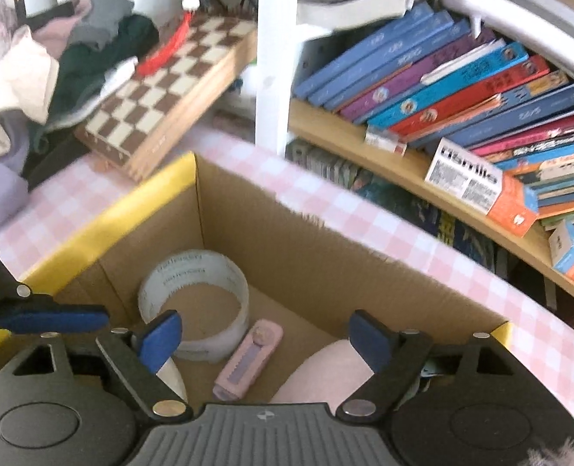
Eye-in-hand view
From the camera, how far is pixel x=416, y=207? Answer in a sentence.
The camera sees pixel x=416, y=207 at a depth of 45.5 centimetres.
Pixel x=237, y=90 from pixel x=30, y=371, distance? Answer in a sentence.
The segment joining pixel x=237, y=90 and pixel x=30, y=371 has a length of 49.0 centimetres.
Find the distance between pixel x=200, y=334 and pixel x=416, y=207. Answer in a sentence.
The 3D distance between pixel x=200, y=334 and pixel x=416, y=207 comes to 35.7 centimetres.
